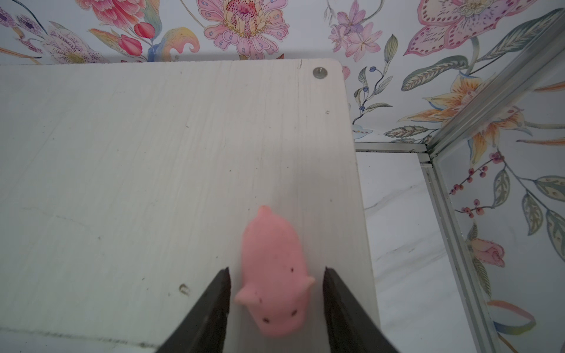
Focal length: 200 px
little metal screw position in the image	(320, 72)
